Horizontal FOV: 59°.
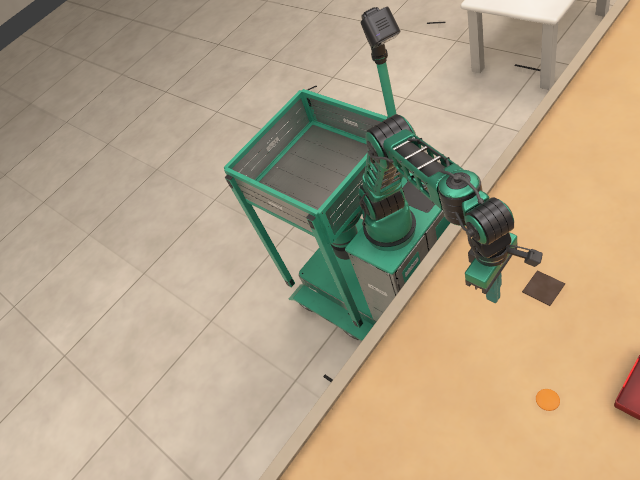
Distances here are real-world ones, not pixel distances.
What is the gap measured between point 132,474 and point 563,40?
337.8 cm

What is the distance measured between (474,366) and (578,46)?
2.593 m

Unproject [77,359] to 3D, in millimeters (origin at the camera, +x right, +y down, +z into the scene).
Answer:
(-1288, 635, 2999)

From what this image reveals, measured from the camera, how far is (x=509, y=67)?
11.269 ft

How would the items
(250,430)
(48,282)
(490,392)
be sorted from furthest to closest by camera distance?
(48,282) → (250,430) → (490,392)

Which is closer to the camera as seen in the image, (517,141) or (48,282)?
(517,141)

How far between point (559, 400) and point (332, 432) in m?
0.616

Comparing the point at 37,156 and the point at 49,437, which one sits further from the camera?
the point at 37,156

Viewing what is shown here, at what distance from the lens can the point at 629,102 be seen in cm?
201.0

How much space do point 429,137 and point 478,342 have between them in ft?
6.128

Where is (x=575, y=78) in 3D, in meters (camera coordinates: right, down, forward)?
(0.974, -0.615, 2.151)

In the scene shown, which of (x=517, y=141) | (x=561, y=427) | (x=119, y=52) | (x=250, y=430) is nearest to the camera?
(x=561, y=427)

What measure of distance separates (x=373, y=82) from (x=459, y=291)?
2287mm

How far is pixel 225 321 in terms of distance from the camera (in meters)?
2.886

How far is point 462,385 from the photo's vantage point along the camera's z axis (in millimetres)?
1574

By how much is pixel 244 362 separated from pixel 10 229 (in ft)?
7.059

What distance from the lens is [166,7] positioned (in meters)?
5.121

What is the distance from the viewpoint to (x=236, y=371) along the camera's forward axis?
8.846ft

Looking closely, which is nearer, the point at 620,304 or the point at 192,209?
the point at 620,304

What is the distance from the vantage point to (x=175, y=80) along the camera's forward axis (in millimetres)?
4358

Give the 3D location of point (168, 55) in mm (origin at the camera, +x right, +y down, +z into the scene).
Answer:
(-1237, -1507, 4609)

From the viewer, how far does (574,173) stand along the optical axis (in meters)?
1.894

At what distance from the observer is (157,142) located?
3.947 meters
